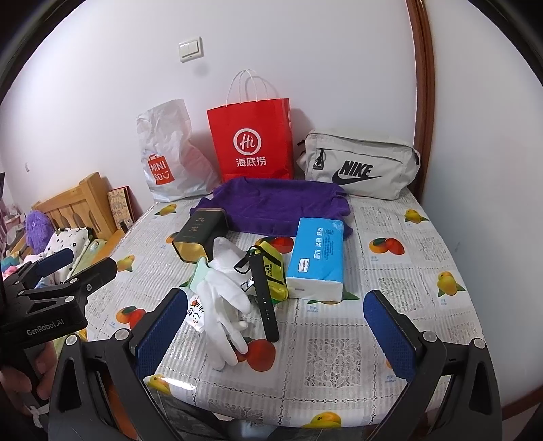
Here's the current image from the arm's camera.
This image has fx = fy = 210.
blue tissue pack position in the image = column 317, row 258
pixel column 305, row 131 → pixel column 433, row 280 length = 23.3 inches
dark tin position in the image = column 200, row 237
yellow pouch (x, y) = column 274, row 268
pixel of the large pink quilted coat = no large pink quilted coat in this image
